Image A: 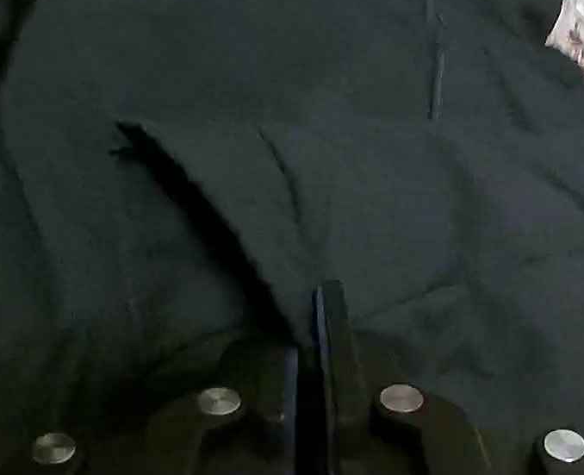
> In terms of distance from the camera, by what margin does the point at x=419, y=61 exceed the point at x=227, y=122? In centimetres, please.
9cm
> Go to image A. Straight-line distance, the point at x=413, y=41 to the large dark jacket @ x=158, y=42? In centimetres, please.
15cm
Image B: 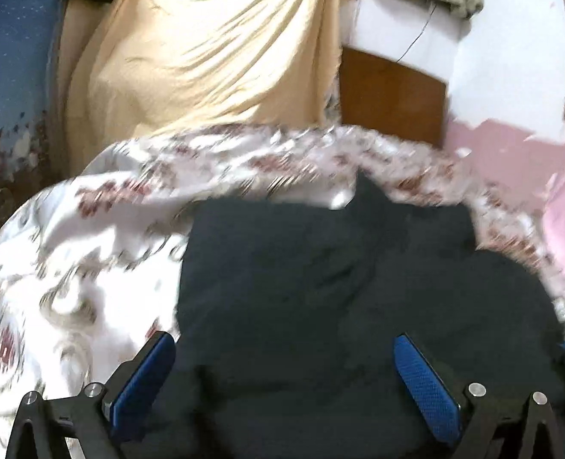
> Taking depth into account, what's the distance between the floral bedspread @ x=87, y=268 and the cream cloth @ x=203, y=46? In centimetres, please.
97cm
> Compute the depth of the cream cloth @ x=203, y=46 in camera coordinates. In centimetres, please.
81cm
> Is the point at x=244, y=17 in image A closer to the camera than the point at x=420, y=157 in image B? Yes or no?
yes
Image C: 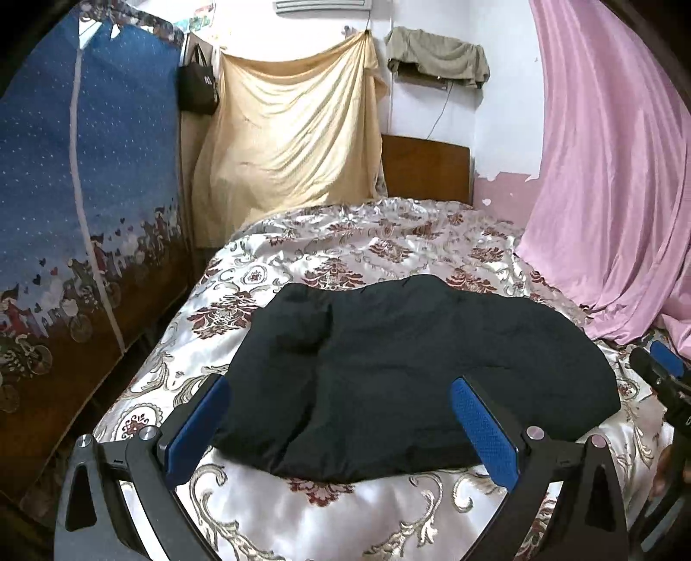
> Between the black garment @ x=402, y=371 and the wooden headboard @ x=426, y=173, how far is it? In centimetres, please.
188cm
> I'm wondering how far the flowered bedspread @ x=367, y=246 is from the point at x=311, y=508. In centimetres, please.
83cm
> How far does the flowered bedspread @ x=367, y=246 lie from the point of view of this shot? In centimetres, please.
90cm
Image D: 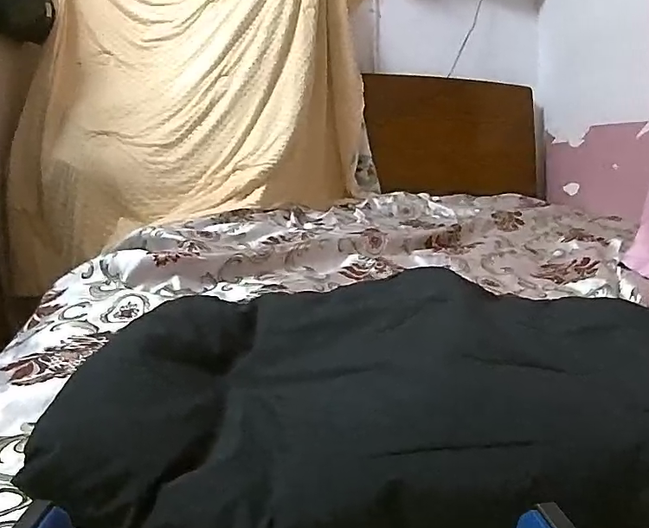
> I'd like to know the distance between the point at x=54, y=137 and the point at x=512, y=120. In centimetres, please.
167cm
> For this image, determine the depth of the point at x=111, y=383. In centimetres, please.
26cm
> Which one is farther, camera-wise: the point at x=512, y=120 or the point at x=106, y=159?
the point at x=512, y=120
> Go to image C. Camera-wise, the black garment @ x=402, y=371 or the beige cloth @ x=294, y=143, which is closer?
the black garment
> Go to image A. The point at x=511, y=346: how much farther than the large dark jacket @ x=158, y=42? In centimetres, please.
4cm
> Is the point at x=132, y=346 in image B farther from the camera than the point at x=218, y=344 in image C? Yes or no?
no
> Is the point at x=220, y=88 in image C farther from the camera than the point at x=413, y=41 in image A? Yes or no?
yes
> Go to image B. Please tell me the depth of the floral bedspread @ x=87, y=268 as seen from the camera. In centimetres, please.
20cm
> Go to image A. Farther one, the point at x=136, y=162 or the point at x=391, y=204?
the point at x=391, y=204
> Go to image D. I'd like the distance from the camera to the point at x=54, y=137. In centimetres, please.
142cm
